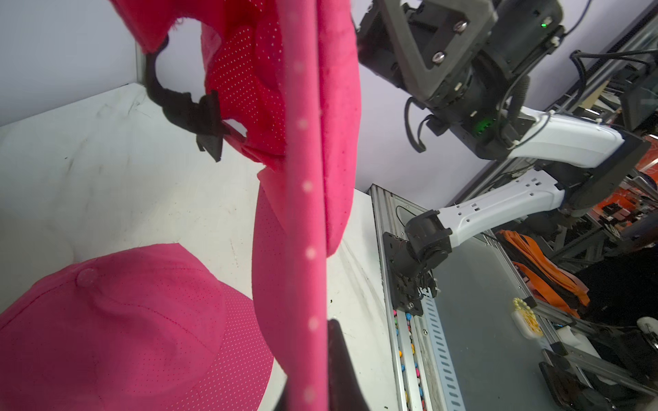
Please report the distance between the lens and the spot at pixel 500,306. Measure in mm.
approximately 639 mm
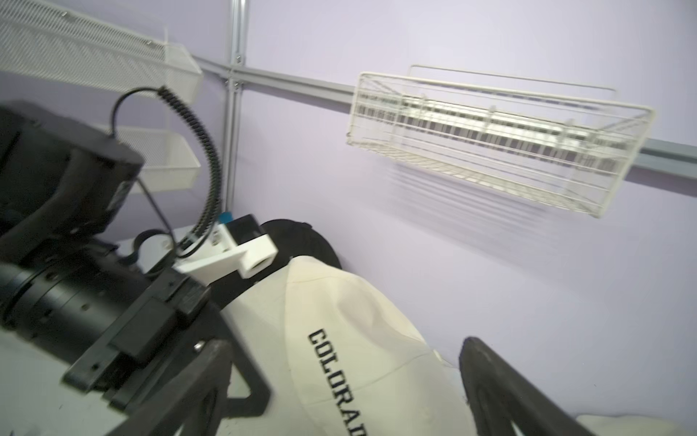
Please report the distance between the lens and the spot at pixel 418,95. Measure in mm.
approximately 419 mm
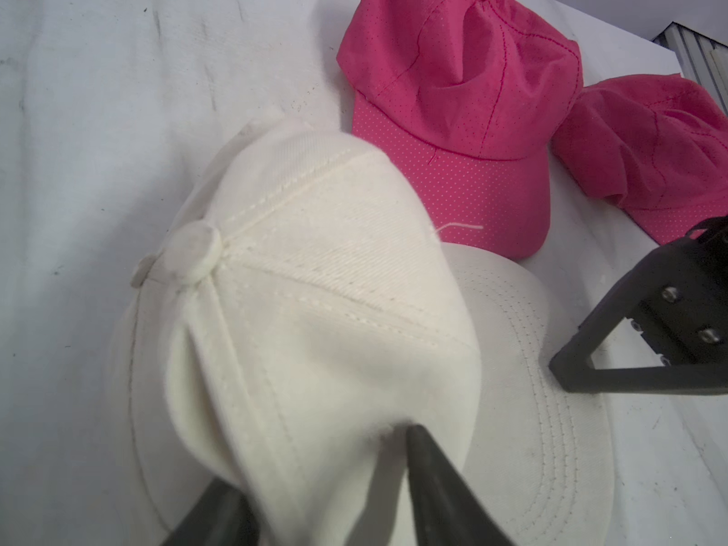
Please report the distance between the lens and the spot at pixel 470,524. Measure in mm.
approximately 62 mm
